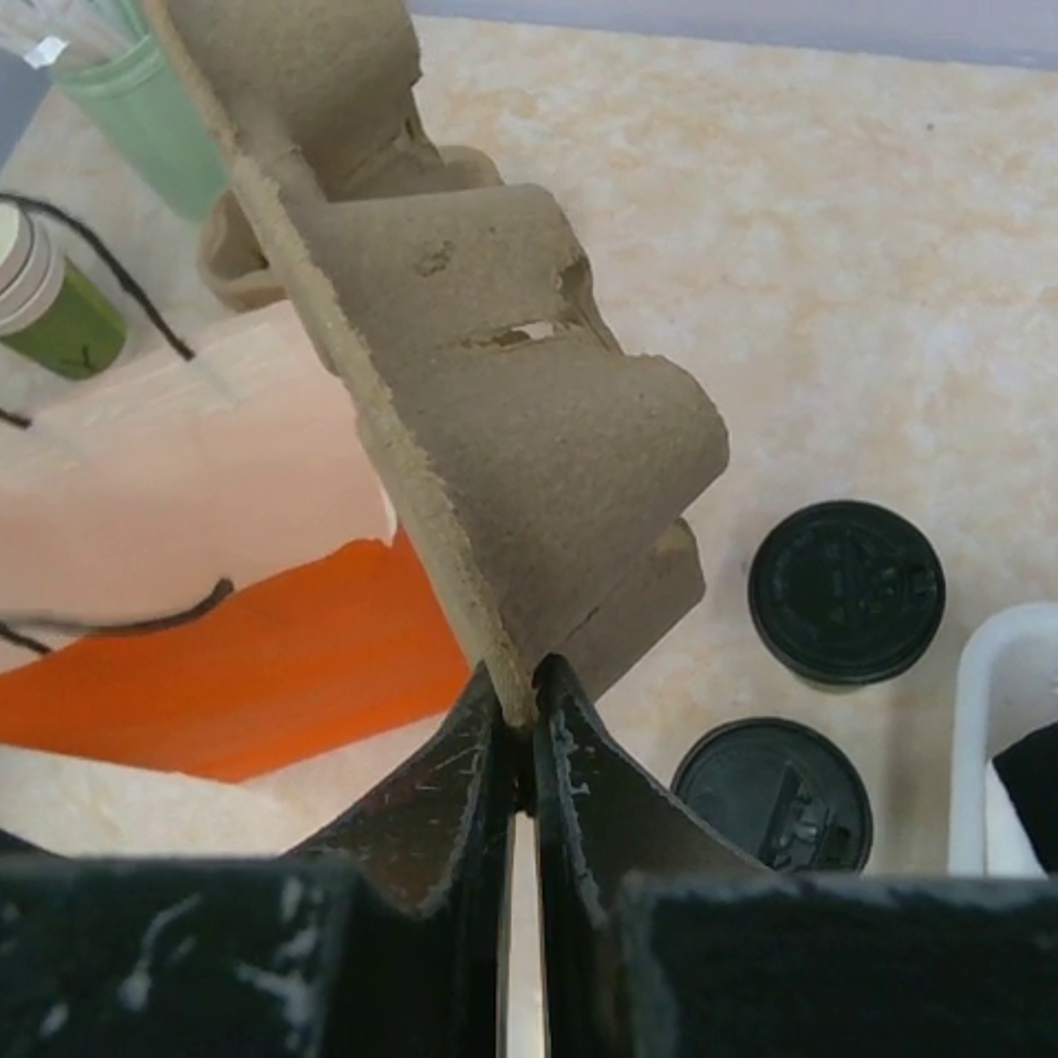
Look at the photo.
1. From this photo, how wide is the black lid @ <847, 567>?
8.7 cm
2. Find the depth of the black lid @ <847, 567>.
44.5 cm
